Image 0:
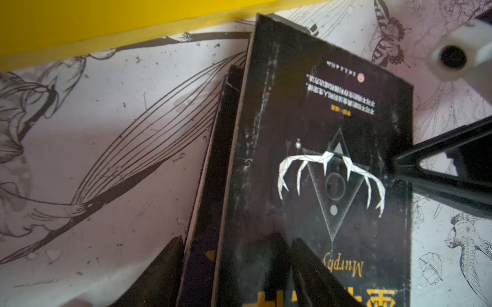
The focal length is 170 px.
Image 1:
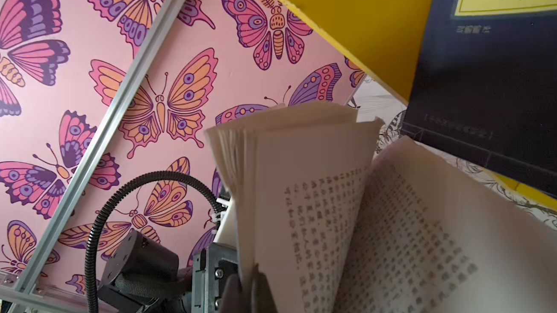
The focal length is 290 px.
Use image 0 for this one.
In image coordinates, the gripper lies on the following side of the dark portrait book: left.
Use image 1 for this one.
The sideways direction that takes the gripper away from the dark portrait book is left.
